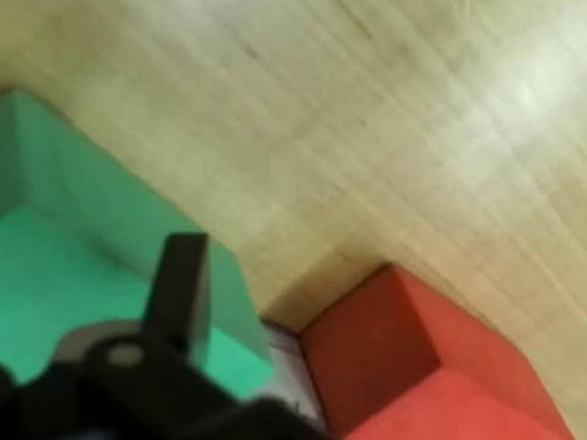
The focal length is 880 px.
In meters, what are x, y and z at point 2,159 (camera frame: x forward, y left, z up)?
(0.157, 0.052, 0.011)

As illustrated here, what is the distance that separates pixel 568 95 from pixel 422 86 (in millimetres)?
40

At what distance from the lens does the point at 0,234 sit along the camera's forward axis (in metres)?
0.148

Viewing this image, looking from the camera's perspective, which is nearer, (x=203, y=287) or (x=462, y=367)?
(x=203, y=287)

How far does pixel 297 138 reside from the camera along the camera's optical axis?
201mm

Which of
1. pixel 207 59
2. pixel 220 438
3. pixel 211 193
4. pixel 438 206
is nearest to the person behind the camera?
pixel 220 438

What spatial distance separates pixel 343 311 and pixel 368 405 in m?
0.030

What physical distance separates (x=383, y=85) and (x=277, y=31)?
3.0 cm

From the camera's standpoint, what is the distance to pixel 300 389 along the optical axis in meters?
0.228

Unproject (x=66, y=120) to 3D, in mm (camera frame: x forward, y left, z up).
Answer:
(181, 47, 21)

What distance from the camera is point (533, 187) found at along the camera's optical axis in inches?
9.16

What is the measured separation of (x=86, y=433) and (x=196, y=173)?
0.318 feet

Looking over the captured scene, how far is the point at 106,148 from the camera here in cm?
18.9

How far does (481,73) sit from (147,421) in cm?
13.1

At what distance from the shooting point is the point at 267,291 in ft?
0.761

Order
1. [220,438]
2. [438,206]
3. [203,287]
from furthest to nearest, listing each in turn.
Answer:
[438,206] → [203,287] → [220,438]

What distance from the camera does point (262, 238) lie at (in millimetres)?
219

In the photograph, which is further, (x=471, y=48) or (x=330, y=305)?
(x=330, y=305)

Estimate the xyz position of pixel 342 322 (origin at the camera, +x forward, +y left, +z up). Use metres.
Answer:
(0.236, -0.013, -0.027)

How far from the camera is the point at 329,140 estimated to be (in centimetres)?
20.4

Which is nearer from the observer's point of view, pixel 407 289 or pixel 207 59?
pixel 207 59

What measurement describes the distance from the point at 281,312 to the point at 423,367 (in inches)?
1.77

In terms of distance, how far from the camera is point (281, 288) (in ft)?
0.764
